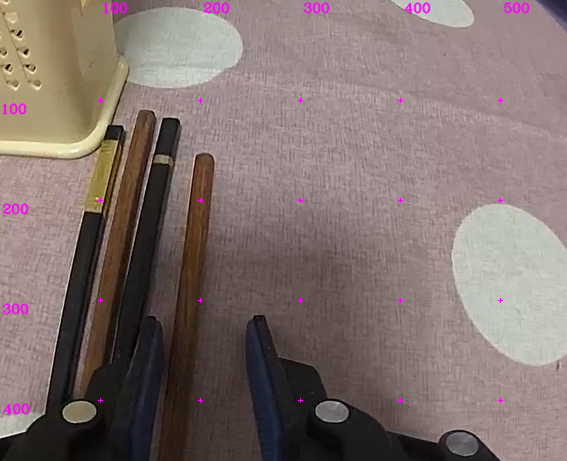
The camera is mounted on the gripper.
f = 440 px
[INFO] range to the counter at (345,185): 166 mm
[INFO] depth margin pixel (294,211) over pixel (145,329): 46 mm
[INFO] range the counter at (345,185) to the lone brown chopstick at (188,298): 74 mm
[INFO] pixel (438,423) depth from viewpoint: 126 mm
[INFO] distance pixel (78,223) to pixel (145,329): 55 mm
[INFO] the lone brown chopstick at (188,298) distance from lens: 132 mm
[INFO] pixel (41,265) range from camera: 131 mm
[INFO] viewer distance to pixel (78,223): 141 mm
